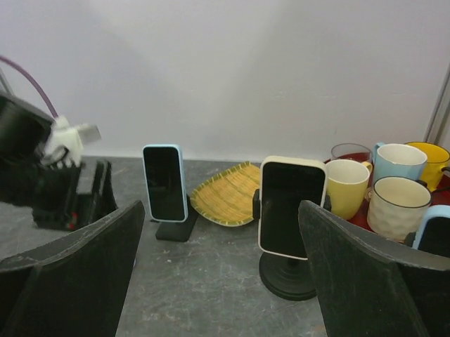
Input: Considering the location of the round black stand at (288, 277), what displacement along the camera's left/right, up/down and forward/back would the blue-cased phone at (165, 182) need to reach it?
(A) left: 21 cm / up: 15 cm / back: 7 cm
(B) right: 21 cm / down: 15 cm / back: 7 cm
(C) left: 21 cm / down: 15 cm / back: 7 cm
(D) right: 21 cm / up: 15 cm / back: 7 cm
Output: (B) right: 21 cm / down: 15 cm / back: 7 cm
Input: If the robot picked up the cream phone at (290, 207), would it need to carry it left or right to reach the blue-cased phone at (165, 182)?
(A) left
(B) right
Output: (A) left
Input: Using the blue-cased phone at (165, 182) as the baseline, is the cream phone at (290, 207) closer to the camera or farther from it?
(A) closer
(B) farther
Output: (A) closer
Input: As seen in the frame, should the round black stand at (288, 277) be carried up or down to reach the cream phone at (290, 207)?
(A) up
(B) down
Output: (A) up
